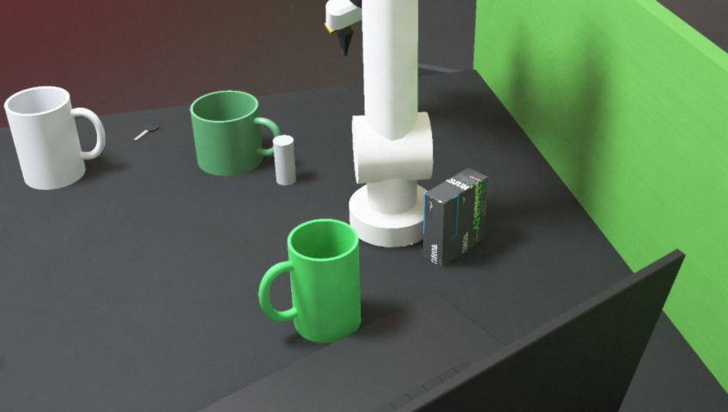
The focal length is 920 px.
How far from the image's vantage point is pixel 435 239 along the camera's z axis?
3.355ft

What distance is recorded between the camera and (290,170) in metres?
1.175

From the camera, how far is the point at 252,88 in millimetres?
2764

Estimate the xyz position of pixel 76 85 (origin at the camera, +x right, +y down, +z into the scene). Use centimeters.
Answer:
(-87.9, -36.9, 280.8)

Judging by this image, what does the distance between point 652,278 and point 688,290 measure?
275 millimetres

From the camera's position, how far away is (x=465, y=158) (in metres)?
1.231

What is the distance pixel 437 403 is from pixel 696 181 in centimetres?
42.8

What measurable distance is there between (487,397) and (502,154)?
26.38 inches

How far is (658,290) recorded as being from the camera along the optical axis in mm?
684

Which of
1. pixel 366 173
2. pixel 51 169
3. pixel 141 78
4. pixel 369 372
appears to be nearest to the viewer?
pixel 369 372

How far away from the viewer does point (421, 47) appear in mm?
1881

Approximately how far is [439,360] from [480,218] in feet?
0.713

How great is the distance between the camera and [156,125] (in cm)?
131.9

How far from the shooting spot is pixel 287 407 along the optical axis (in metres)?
0.847

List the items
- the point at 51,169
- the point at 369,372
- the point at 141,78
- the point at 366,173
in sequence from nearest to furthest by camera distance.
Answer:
the point at 369,372 → the point at 366,173 → the point at 51,169 → the point at 141,78

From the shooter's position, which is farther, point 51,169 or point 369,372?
point 51,169

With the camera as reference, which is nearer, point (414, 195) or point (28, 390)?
point (28, 390)

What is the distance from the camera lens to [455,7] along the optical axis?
205.7 centimetres

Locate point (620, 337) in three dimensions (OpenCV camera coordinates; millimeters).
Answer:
(194, 100, 695)

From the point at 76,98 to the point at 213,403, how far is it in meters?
2.078

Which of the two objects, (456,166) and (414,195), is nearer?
(414,195)

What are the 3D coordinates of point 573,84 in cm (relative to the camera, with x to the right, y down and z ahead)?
(25.2, -14.6, 110.6)

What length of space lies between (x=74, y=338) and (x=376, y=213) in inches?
14.13
